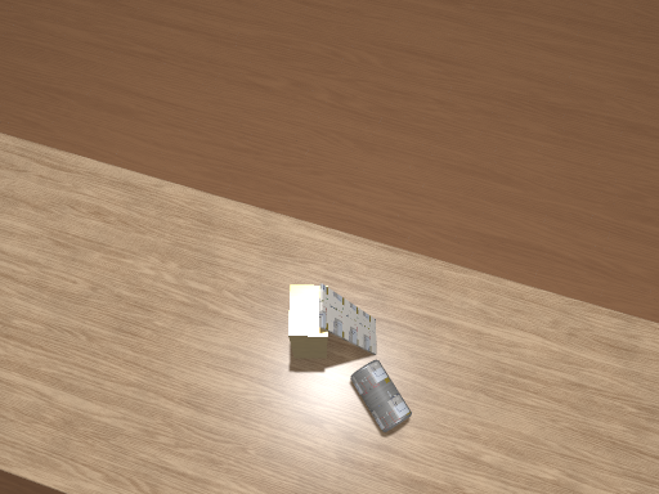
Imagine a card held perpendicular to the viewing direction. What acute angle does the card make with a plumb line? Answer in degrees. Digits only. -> 68
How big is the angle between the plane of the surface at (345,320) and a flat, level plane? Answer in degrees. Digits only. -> 65
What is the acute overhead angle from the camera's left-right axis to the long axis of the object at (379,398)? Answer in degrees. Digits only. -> 59
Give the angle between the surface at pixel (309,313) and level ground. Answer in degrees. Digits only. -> 0
